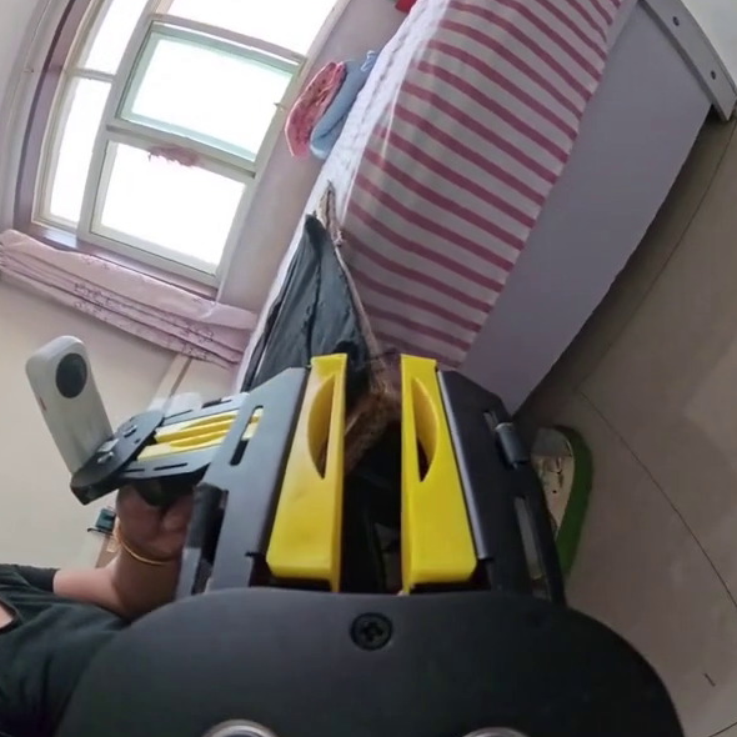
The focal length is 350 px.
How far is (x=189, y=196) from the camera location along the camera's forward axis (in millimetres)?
3461

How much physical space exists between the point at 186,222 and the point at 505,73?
4.14 metres

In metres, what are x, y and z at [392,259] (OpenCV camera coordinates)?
(0.049, -0.218, 0.675)

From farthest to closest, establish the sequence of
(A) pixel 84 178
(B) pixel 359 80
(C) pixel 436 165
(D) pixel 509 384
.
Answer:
(A) pixel 84 178 > (B) pixel 359 80 > (D) pixel 509 384 > (C) pixel 436 165

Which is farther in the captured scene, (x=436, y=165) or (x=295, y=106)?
(x=295, y=106)

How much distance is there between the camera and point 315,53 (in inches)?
104.22

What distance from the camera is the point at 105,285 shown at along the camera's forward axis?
3.30 metres

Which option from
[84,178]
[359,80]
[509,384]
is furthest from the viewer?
[84,178]

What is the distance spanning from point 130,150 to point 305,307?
14.207 ft

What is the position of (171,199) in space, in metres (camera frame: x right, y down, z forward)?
(-2.300, -1.960, 3.420)

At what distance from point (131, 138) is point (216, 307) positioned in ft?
7.41

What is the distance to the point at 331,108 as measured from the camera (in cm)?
232.7

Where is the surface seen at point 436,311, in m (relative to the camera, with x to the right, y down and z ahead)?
(0.148, -0.123, 0.743)

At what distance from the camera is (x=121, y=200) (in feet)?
10.65

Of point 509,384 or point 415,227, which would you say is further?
point 509,384

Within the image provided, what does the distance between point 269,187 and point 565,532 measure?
3.73 m

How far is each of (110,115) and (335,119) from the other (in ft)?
9.03

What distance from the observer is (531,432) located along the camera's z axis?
1126mm

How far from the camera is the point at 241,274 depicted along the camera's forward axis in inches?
145.85

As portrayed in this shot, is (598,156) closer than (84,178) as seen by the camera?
Yes

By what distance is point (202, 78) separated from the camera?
2.74 meters

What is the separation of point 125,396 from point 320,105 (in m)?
3.33

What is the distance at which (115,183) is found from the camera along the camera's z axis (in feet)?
10.21
